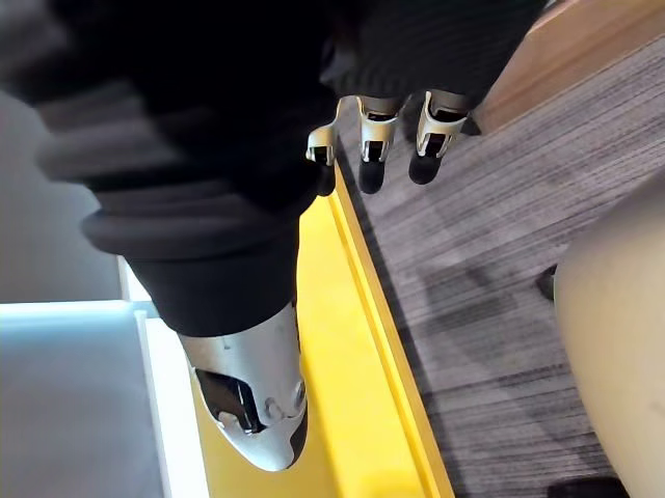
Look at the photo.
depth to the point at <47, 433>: 63.8 centimetres.
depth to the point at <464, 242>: 59.0 centimetres.
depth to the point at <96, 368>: 78.0 centimetres.
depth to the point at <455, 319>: 59.3 centimetres.
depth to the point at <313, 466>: 46.3 centimetres.
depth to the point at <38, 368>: 69.2 centimetres.
